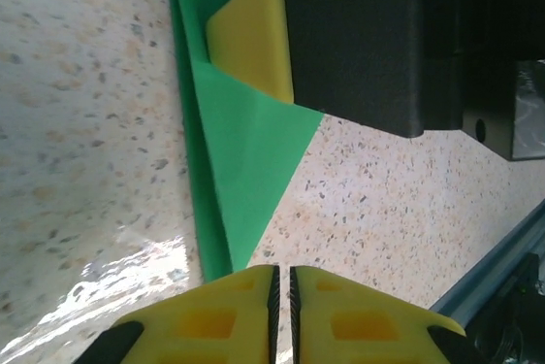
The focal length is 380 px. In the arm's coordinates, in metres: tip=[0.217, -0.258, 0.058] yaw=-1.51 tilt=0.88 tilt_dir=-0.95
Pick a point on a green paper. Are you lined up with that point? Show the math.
Green paper: pixel (246, 139)
Spot straight below the gripper: (183, 240)
Offset right in the picture ≈ 0.027 m
Offset up in the picture ≈ 0.033 m
Picture right, in the arm's axes = (cos(yaw), sin(yaw)) = (cos(-1.51), sin(-1.51)) = (0.061, -0.998)
Picture up, in the arm's axes = (-sin(yaw), cos(yaw)) = (0.998, 0.061)
Move = offset right * picture right + offset up * picture up = 0.027 * (0.061, -0.998) + 0.033 * (0.998, 0.061) = (0.035, -0.025) m
Target = tip + move = (0.217, -0.258) + (0.035, -0.025) = (0.252, -0.283) m
Distance to move = sqrt(0.035^2 + (-0.025)^2) = 0.043 m
Lined up (within 0.02 m)? 0.043 >= 0.02, so no
